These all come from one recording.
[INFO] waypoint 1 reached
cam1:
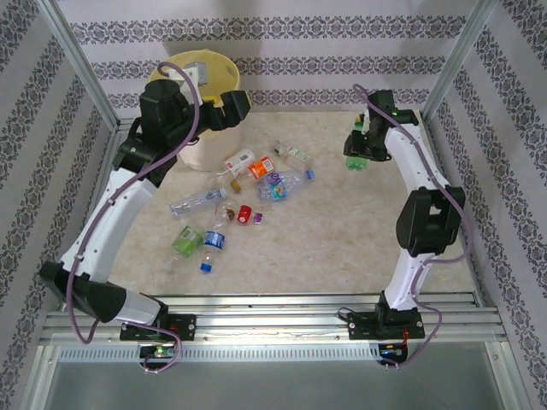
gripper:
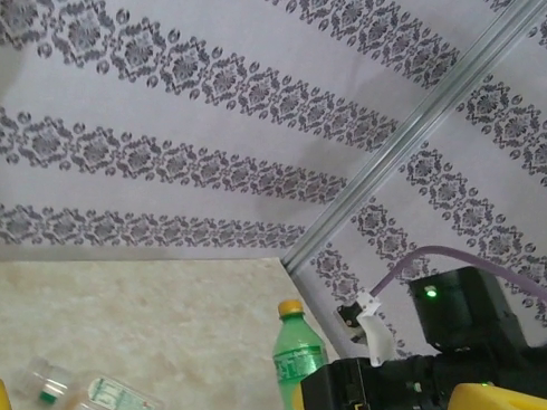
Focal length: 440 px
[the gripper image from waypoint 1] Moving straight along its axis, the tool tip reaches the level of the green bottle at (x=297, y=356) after 12 inches.
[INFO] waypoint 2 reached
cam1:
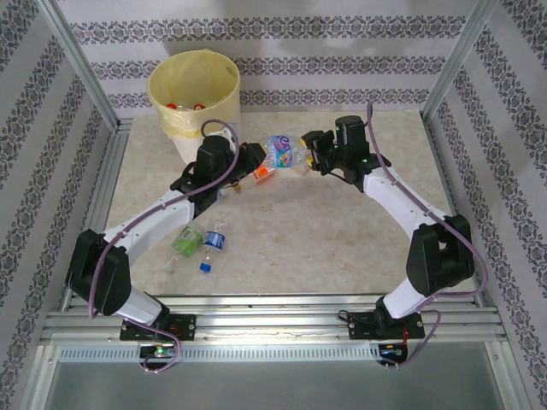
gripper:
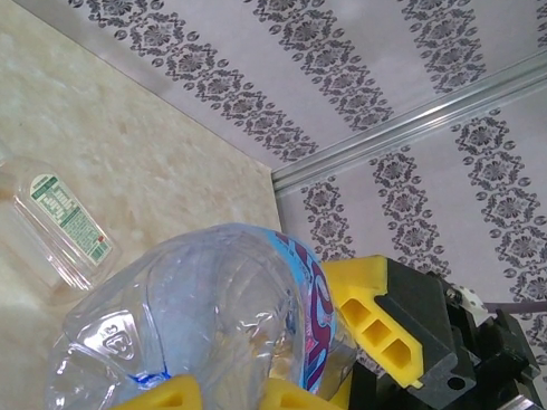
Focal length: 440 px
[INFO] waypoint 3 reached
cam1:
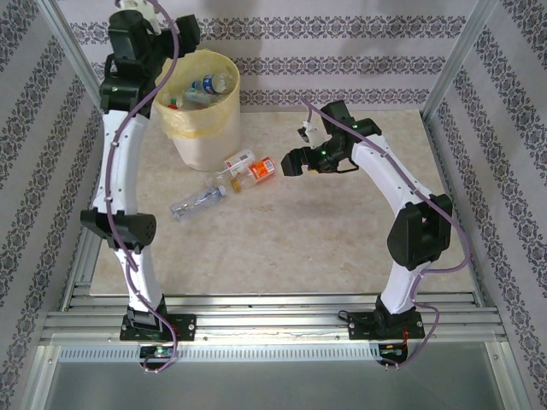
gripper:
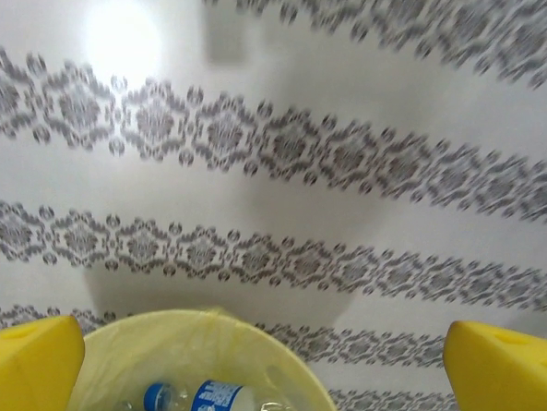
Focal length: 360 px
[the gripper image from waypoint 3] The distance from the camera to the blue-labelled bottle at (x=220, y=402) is 14 inches.
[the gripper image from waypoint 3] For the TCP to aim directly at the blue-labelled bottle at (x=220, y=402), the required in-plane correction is 2 inches to the left and 10 inches down.
